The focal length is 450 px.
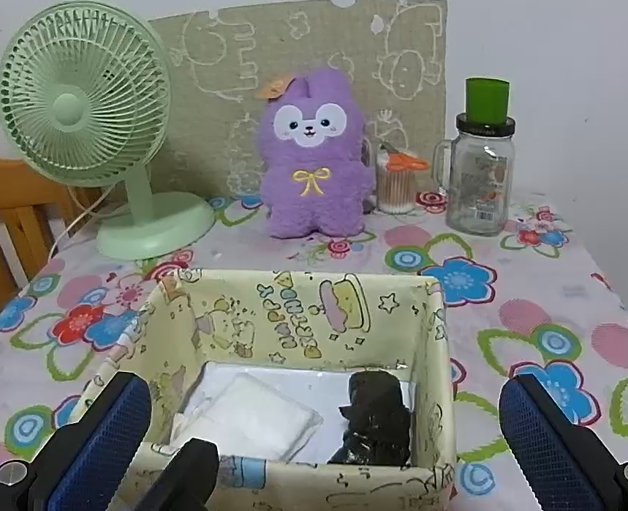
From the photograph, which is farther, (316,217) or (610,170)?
(610,170)

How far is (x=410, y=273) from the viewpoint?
18.69 inches

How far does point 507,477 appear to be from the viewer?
255 mm

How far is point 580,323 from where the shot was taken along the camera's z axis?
1.234 ft

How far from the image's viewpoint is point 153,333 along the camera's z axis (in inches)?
11.38

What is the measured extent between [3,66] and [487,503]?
1.965ft

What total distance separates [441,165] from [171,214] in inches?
15.46

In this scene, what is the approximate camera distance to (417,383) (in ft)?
0.94

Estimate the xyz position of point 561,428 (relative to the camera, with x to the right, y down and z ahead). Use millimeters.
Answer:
(53, 37, 80)

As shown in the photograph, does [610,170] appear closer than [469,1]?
No

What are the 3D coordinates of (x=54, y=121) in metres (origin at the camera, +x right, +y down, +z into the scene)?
(-0.273, -0.140, 0.402)

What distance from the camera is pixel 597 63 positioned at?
20.77 inches

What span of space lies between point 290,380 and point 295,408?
0.141 feet

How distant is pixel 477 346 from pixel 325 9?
0.46 metres

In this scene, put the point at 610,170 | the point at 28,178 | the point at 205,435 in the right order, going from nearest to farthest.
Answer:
the point at 205,435
the point at 610,170
the point at 28,178

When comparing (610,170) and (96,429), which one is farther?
(610,170)

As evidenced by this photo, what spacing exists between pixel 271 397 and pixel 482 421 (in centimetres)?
15.4

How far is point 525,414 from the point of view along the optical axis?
0.09 metres

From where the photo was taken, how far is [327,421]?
0.30 meters

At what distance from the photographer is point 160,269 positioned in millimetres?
522

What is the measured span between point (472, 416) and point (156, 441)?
0.742 ft

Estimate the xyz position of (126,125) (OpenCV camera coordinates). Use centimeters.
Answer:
(-19.5, -13.4, 42.5)

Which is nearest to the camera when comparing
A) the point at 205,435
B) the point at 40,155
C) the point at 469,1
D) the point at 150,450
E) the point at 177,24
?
the point at 150,450
